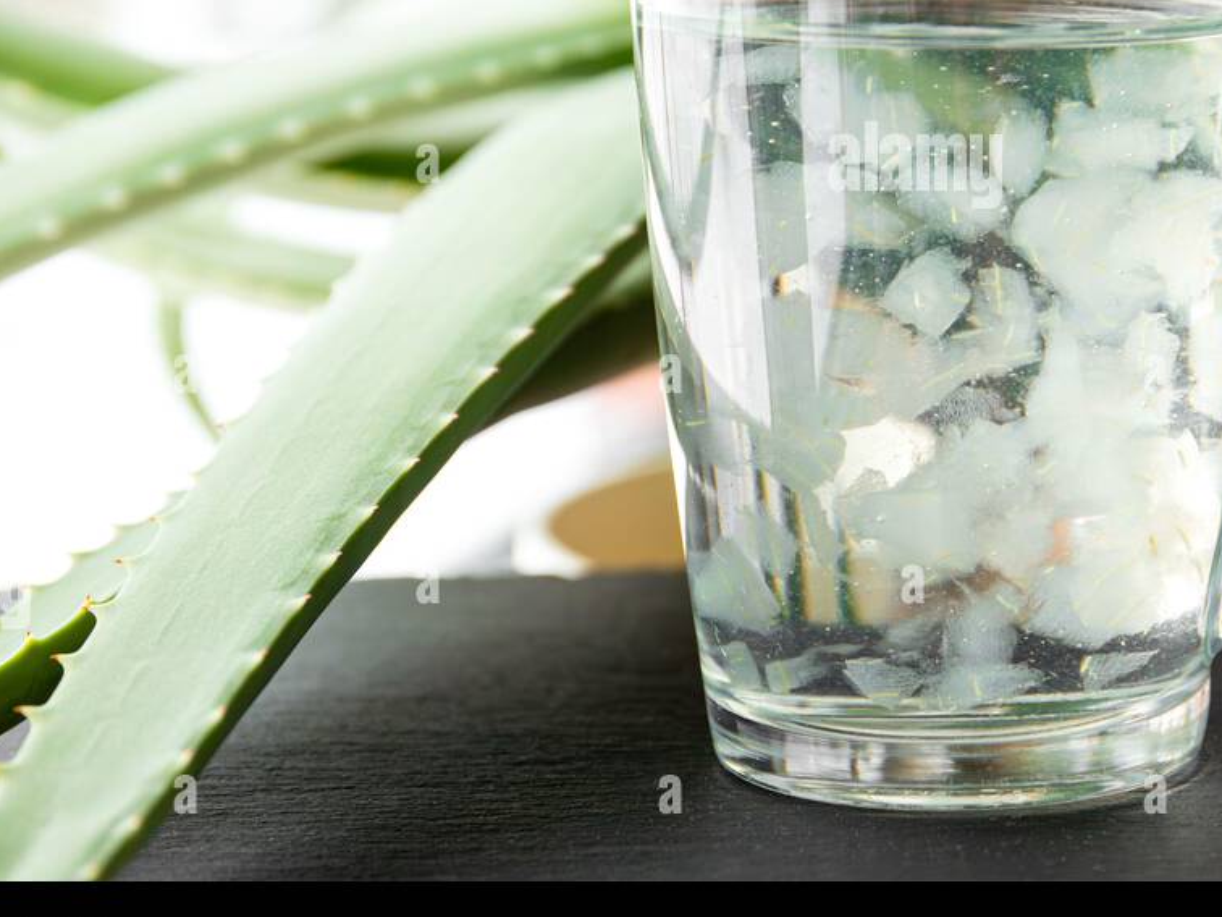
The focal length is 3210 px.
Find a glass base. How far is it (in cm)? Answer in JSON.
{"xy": [964, 751], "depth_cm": 38.3}
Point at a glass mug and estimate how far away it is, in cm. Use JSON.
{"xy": [1004, 308], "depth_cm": 37.0}
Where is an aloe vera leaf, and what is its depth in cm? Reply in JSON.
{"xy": [325, 490], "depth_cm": 37.9}
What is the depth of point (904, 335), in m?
0.371
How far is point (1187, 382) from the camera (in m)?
0.384
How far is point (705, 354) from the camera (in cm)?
38.7
